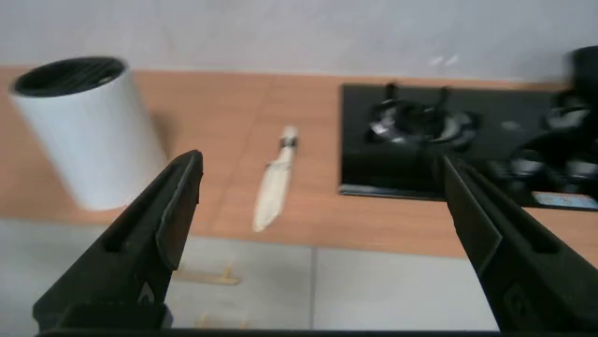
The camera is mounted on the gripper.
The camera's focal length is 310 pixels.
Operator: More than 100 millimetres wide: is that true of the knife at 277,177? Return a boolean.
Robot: False
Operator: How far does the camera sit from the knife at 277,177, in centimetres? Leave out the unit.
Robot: 56.2
